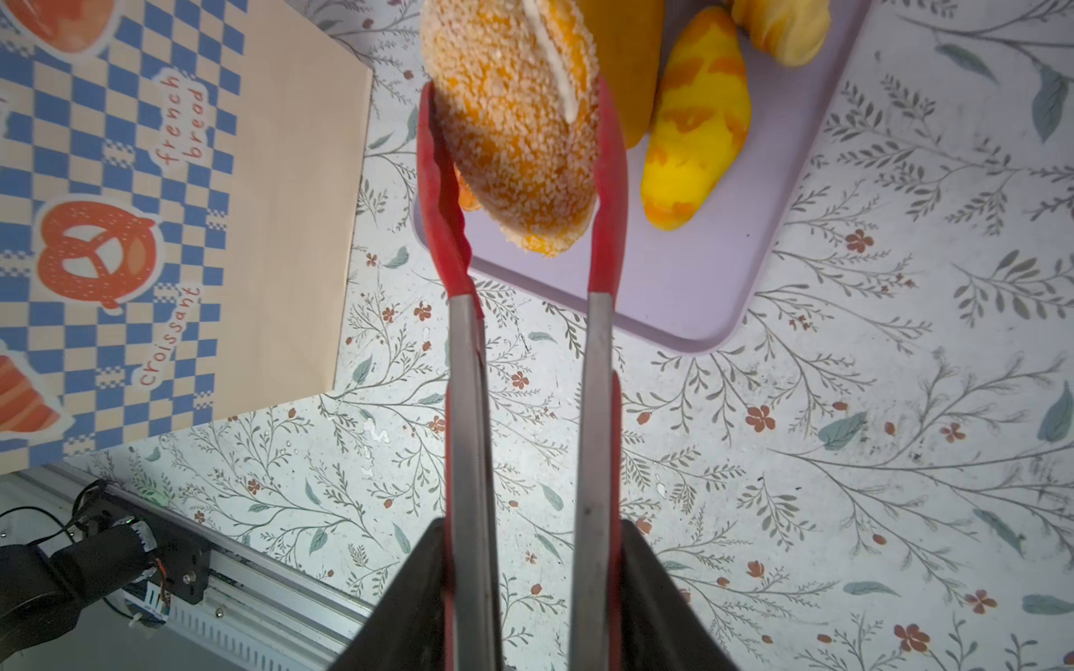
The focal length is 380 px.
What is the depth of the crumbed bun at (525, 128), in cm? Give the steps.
True span ≈ 5.3 cm
Edges: (441, 128), (597, 128)
Span in pixels = 597 − 441 = 156 px
Depth = focal length × true span / span in pixels = 380 × 5.3 / 156 = 12.9 cm
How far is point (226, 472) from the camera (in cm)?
40.8
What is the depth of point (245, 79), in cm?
25.0
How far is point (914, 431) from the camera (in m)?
0.244
